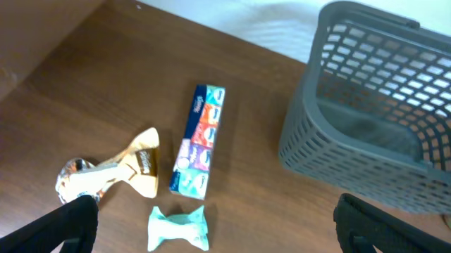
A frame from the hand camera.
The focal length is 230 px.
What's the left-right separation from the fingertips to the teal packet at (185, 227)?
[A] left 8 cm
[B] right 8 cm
A
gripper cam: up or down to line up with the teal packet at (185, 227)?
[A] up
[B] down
B
